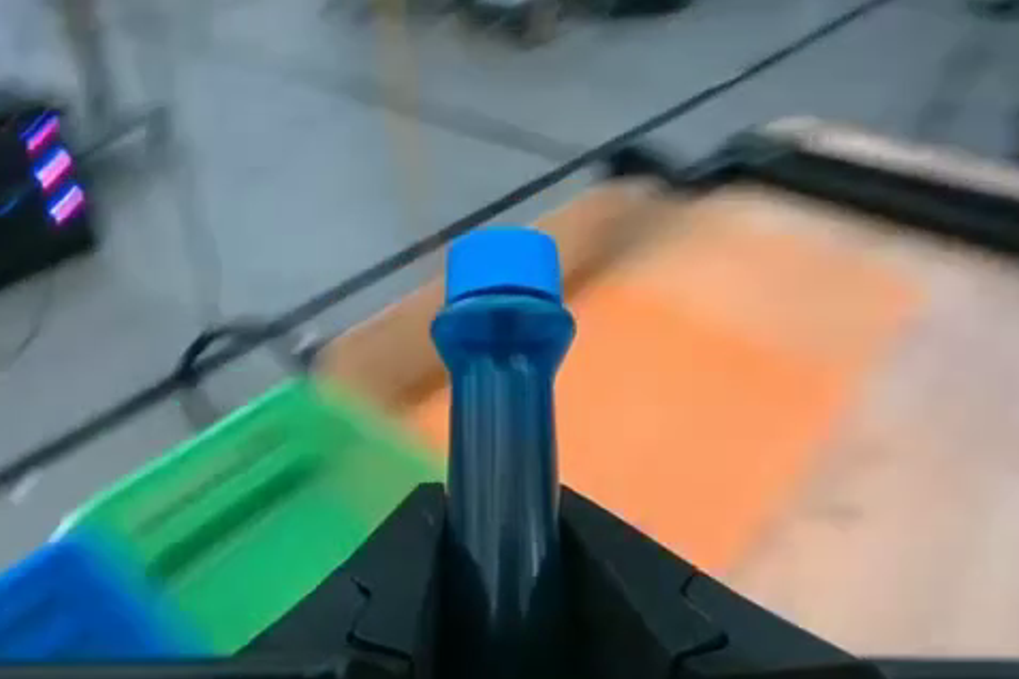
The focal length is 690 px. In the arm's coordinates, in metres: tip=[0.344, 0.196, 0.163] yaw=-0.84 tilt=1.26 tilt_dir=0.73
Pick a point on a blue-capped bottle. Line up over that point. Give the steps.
Blue-capped bottle: pixel (498, 443)
Going straight down, the gripper lands at: (488, 508)
Gap right in the image ≈ -0.001 m
Gap up in the image ≈ -0.009 m, ignoring height (the point only appears above the landing spot because of the viewpoint)
Image right, in the arm's axes = (cos(yaw), sin(yaw)) = (cos(-0.84), sin(-0.84)) = (0.667, -0.745)
Image up, in the arm's axes = (-sin(yaw), cos(yaw)) = (0.745, 0.667)
Move = gap right × image right + gap up × image up = -0.001 × (0.667, -0.745) + (-0.009) × (0.745, 0.667) = (-0.007, -0.005) m
Goal = tip + move = (0.344, 0.196) + (-0.007, -0.005) = (0.337, 0.191) m
Length of the move = √((-0.007)² + (-0.005)²) = 0.009 m
Lined up already (within 0.02 m)? 0.009 < 0.02, so yes
